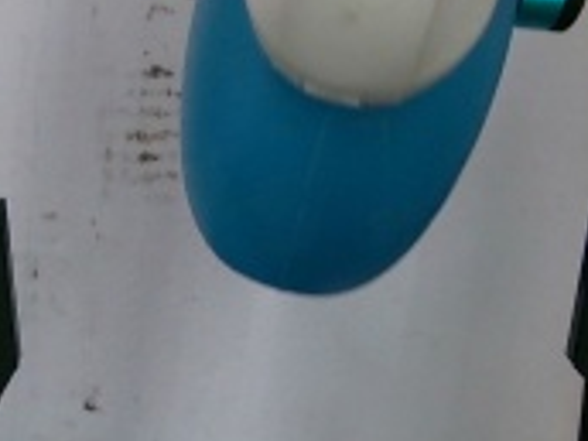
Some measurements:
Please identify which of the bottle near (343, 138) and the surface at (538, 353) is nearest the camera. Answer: Weighing the bottle near (343, 138) against the surface at (538, 353) for camera distance, the nearer is the bottle near (343, 138).
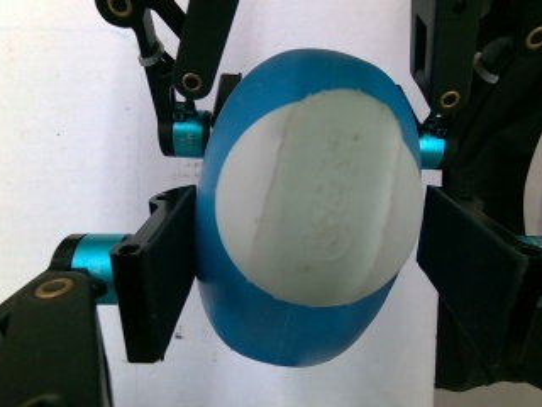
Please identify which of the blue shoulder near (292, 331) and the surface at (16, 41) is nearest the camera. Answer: Weighing the blue shoulder near (292, 331) against the surface at (16, 41) for camera distance, the nearer is the blue shoulder near (292, 331).
